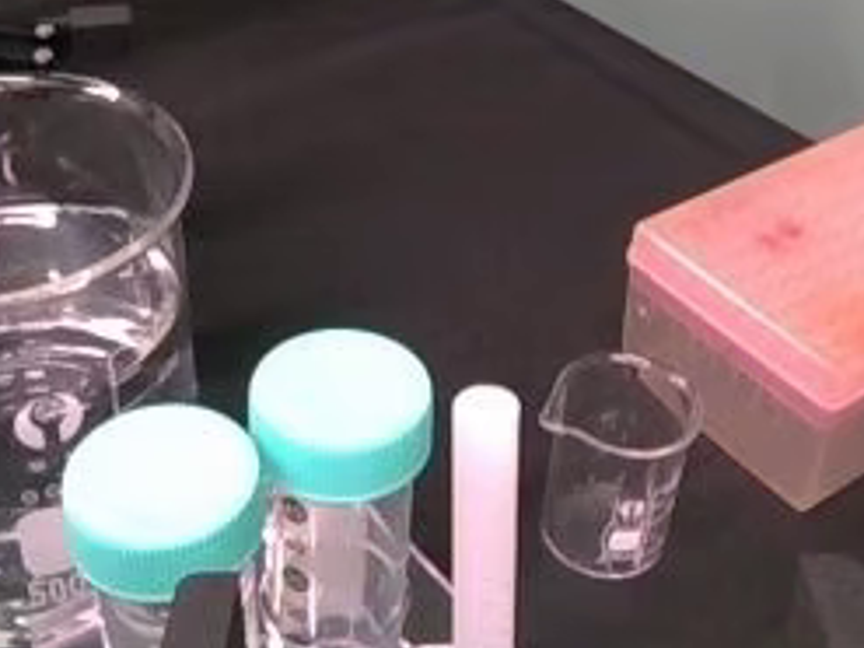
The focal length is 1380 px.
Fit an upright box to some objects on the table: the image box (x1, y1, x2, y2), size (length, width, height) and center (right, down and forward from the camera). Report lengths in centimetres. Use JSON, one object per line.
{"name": "small glass beaker", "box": [539, 354, 703, 578], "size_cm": [3.9, 3.8, 4.9], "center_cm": [5.0, 3.9, 38.1]}

